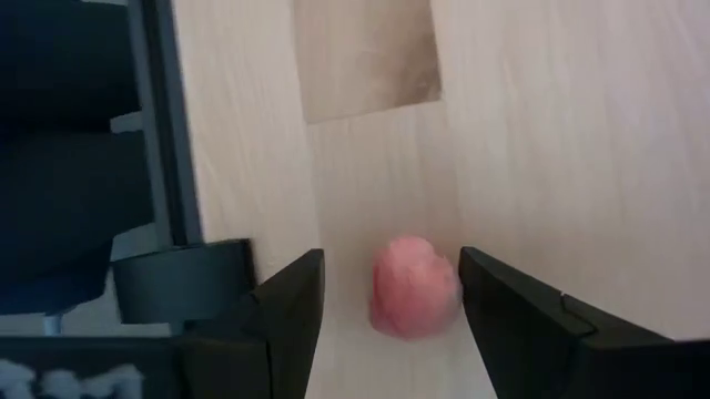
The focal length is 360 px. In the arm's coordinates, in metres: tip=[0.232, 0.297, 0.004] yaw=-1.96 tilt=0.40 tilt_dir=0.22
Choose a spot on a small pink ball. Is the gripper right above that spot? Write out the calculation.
Small pink ball: pixel (415, 303)
Going straight down, the gripper lands at: (390, 262)
Gap right in the image ≈ 0.009 m
Gap up in the image ≈ -0.008 m
Image right, in the arm's axes = (cos(yaw), sin(yaw)) = (cos(-1.96), sin(-1.96)) = (-0.379, -0.925)
Image up, in the arm's axes = (-sin(yaw), cos(yaw)) = (0.925, -0.379)
Move = gap right × image right + gap up × image up = 0.009 × (-0.379, -0.925) + (-0.008) × (0.925, -0.379) = (-0.011, -0.005) m
New position = tip + move = (0.232, 0.297) + (-0.011, -0.005) = (0.221, 0.292) m
Distance to move = √((-0.011)² + (-0.005)²) = 0.012 m
Lined up (within 0.02 m)? 0.012 < 0.02, so yes
